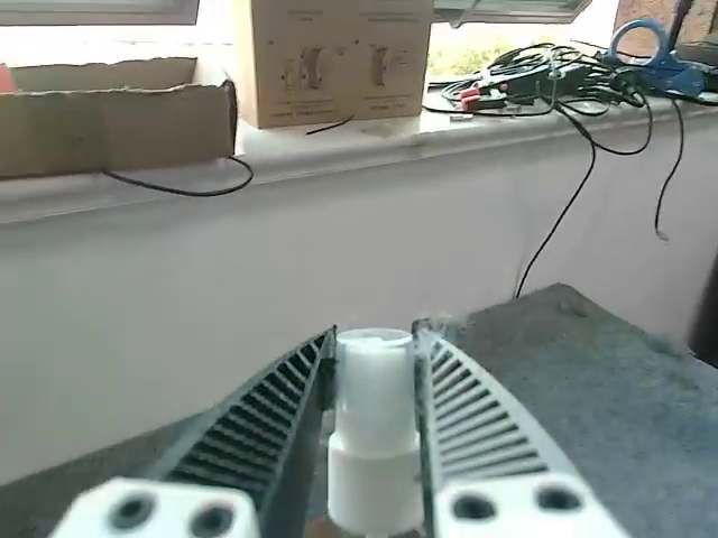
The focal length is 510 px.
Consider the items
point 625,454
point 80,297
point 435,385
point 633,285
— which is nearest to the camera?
point 435,385

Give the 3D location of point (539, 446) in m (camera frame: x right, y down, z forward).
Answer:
(0.031, 0.031, 0.088)

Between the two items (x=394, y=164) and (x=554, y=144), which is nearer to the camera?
(x=394, y=164)

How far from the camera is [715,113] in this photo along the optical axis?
807 mm

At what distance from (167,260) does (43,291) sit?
3.67 inches

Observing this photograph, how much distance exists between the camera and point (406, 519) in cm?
12.5

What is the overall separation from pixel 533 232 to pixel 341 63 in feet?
1.223

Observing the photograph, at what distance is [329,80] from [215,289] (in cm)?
21.8

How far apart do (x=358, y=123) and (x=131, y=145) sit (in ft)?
0.736

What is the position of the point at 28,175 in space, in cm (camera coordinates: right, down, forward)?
(-20.9, -5.9, 32.1)

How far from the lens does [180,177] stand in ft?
1.171

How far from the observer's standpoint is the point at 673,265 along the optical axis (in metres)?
0.941

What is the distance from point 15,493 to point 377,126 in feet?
1.487

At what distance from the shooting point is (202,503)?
7.4cm

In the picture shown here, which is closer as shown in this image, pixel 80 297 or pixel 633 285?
pixel 80 297

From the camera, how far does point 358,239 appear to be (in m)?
0.536

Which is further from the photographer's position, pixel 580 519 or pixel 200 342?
pixel 200 342

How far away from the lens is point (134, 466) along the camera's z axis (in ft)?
1.481

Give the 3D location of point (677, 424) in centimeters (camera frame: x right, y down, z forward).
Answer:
(32.0, 15.7, 51.1)

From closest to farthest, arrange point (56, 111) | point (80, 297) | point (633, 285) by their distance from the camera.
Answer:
point (56, 111), point (80, 297), point (633, 285)

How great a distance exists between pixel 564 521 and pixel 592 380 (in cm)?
55.7

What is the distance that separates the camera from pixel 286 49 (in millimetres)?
432

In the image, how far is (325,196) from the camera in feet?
1.621
